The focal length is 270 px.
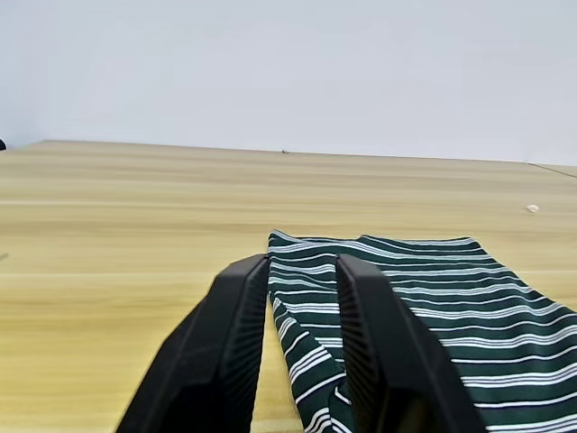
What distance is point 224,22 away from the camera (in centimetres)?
61.1

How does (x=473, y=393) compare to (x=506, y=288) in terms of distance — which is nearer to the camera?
(x=473, y=393)

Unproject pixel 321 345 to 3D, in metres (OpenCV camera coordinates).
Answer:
(0.020, 0.080, 0.196)

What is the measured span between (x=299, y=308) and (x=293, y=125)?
2.015 ft

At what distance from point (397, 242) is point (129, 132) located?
2.341 feet

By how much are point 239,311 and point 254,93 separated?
0.735m

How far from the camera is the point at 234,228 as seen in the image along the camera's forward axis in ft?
1.193

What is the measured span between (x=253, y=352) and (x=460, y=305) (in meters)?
0.267

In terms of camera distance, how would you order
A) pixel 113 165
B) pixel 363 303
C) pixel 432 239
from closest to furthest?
pixel 363 303 → pixel 432 239 → pixel 113 165

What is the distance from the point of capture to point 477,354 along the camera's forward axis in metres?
0.219

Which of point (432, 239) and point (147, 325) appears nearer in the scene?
point (147, 325)

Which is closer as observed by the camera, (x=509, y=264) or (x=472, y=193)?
(x=509, y=264)

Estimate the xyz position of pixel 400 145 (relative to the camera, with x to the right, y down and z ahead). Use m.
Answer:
(0.315, -0.259, 0.797)

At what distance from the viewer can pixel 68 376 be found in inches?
6.94

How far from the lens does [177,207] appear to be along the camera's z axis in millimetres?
401

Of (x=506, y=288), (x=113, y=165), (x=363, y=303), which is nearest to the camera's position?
(x=363, y=303)

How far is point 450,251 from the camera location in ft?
1.177

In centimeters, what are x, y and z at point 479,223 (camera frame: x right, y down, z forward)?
(30.6, -1.9, 45.0)

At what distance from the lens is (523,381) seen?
0.200m

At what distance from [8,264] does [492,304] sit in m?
0.477

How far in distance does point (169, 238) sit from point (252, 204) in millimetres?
146

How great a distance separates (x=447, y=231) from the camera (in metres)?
0.415

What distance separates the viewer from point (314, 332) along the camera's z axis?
0.224m
